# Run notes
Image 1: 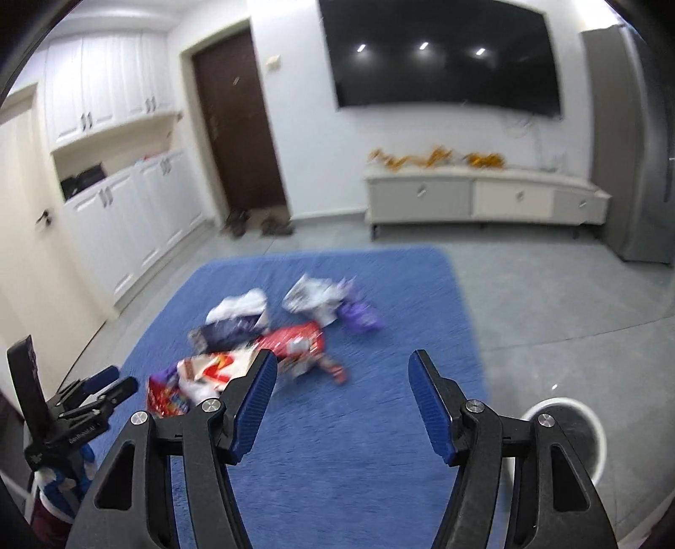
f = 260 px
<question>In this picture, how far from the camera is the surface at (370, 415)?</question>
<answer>26.0 cm</answer>
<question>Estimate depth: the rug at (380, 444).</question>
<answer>23.1 cm</answer>
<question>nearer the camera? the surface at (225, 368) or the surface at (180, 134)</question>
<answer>The surface at (225, 368)</answer>
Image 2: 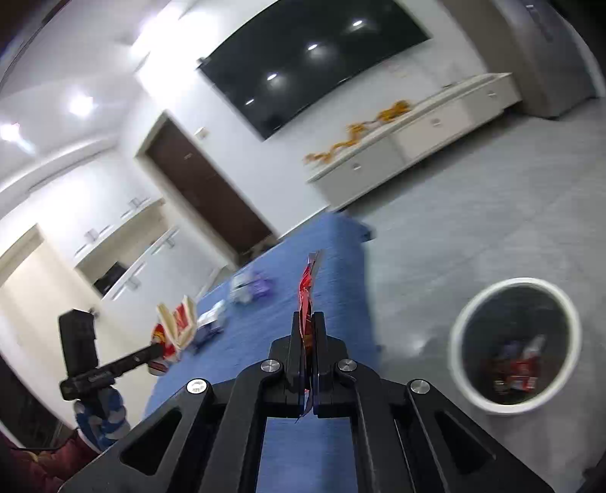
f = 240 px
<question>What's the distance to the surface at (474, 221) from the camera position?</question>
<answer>80.3 cm</answer>
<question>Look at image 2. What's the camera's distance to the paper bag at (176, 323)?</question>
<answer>22.5 cm</answer>
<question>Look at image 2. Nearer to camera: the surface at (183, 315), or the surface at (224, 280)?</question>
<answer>The surface at (183, 315)</answer>
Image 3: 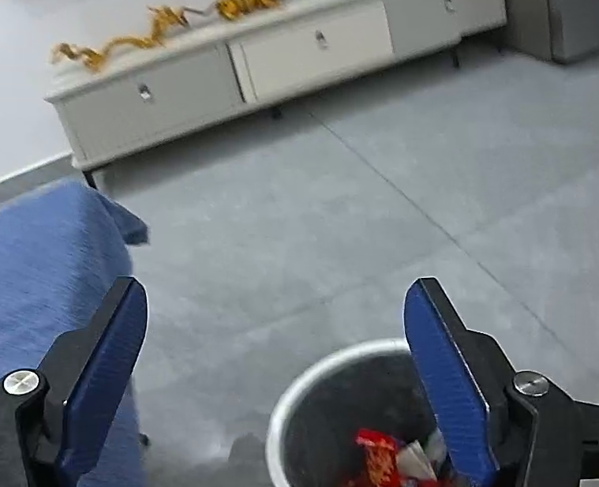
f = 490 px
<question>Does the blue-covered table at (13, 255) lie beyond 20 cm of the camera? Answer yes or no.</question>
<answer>Yes</answer>
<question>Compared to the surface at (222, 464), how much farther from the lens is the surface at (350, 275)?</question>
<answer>30.6 cm</answer>
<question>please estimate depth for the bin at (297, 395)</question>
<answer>53.0 cm</answer>
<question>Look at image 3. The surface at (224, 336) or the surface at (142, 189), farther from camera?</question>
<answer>The surface at (142, 189)</answer>
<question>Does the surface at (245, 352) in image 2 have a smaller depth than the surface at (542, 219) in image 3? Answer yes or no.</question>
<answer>Yes</answer>
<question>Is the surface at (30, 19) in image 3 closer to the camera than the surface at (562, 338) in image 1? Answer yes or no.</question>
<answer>No</answer>
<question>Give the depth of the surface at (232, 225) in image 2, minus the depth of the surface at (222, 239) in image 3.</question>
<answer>160.2 cm</answer>
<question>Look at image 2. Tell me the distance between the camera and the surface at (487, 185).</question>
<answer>87.6 cm</answer>
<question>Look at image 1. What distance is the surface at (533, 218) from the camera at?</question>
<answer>129.5 cm</answer>
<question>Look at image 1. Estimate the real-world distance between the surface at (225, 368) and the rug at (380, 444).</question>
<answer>21.7 cm</answer>
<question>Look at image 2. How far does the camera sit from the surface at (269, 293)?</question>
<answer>44.1 cm</answer>
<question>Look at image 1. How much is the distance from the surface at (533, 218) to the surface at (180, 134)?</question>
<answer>312.6 cm</answer>
